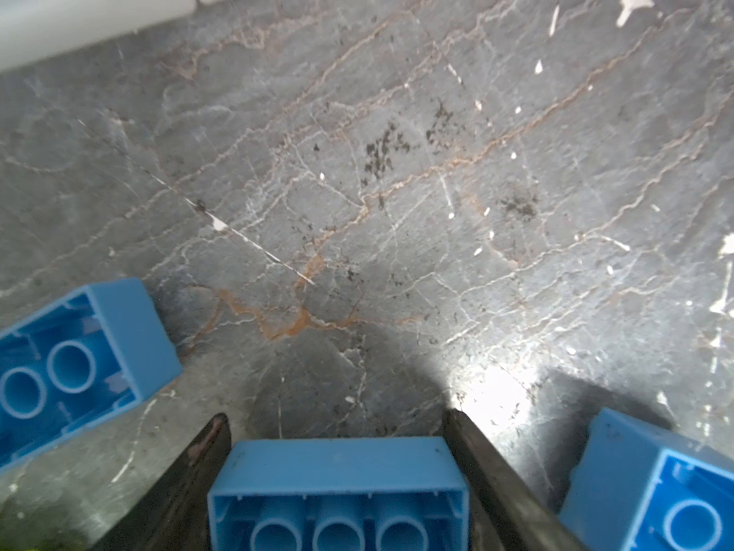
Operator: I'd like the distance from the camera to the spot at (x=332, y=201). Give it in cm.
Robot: The spot at (x=332, y=201) sits about 9.6 cm away.
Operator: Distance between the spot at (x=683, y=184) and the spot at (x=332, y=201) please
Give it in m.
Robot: That's roughly 0.105 m.
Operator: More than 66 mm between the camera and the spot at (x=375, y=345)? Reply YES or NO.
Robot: YES
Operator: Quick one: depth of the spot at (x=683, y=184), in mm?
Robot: Roughly 99 mm from the viewpoint.
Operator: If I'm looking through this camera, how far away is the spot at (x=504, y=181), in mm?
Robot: Around 97 mm.
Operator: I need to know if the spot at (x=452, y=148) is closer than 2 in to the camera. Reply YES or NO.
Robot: NO
